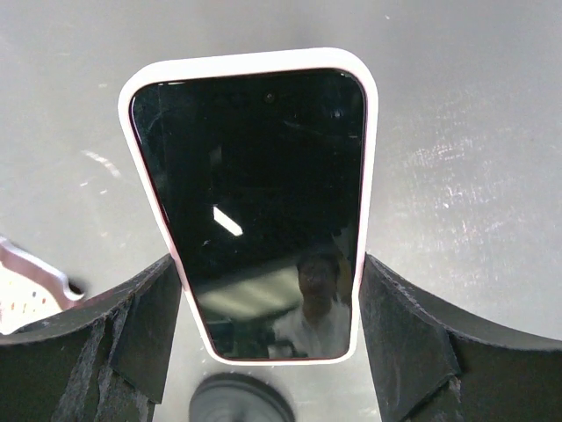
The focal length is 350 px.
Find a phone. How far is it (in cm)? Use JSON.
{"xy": [252, 145], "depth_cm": 10.7}
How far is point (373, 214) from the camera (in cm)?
26.6
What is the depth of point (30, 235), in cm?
35.0
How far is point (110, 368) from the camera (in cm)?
7.9
